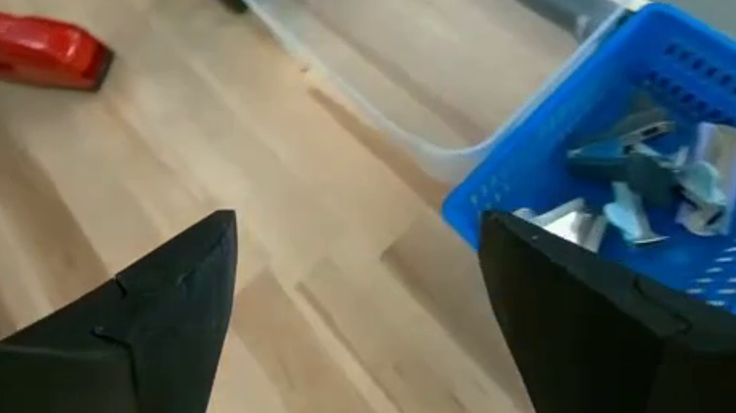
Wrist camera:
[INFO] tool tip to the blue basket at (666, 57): 23.9 centimetres.
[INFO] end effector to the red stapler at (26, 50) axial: 28.5 centimetres.
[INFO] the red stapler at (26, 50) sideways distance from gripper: 22.7 centimetres left.
